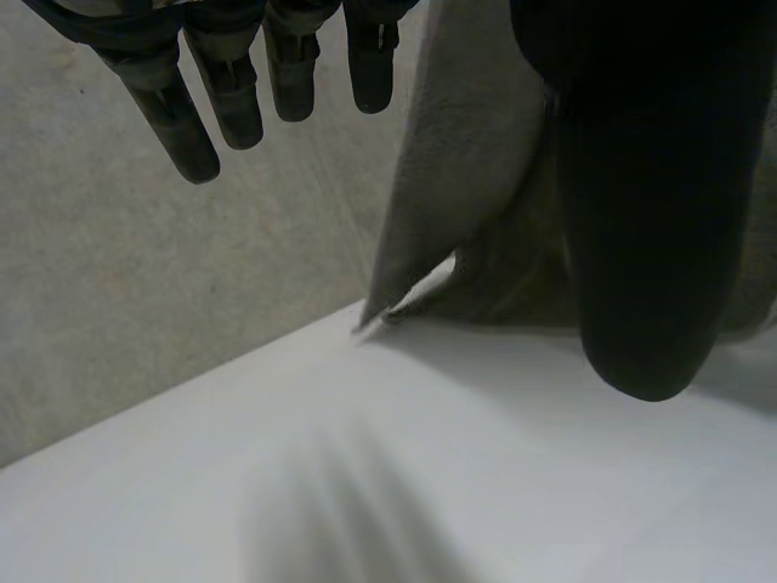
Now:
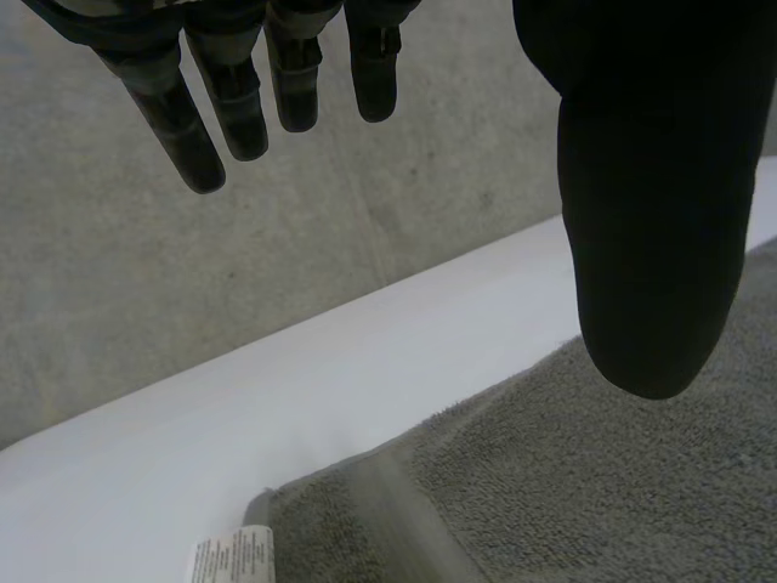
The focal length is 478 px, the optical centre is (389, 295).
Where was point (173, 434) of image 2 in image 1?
[148, 459]
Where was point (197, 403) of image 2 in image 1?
[176, 425]
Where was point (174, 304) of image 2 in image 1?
[156, 321]
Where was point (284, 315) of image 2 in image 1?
[271, 327]
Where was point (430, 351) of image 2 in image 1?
[411, 363]
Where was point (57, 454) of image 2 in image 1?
[34, 483]
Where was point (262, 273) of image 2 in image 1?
[246, 286]
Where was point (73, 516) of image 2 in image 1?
[36, 555]
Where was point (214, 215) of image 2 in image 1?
[192, 229]
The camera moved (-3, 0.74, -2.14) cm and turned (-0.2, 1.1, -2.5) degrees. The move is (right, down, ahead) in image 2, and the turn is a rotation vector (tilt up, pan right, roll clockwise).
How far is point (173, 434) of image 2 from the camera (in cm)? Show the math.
In image 1: (148, 459)
Lens distortion: small
With the camera's turn undone = (148, 459) rotated by (0.2, -1.1, 2.5) degrees = (130, 448)
Parallax in x = 130 − 173 = -43 px
Pixels from centre = 130 − 389 = -259 px
Depth = (focal length × move right − pixels from centre × move ahead) / parallax = (478 × (-3) − (-259) × (-2.14)) / (-43) = (-1434 − 554.26) / (-43) = -1988.26 / (-43) = 46.2 cm
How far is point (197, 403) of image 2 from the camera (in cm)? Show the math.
In image 1: (176, 425)
Lens distortion: small
With the camera's turn undone = (176, 425) rotated by (0.2, -1.1, 2.5) degrees = (160, 415)
Parallax in x = 160 − 197 = -37 px
Pixels from centre = 160 − 389 = -229 px
Depth = (focal length × move right − pixels from centre × move ahead) / parallax = (478 × (-3) − (-229) × (-2.14)) / (-37) = (-1434 − 490.06) / (-37) = -1924.06 / (-37) = 52.0 cm
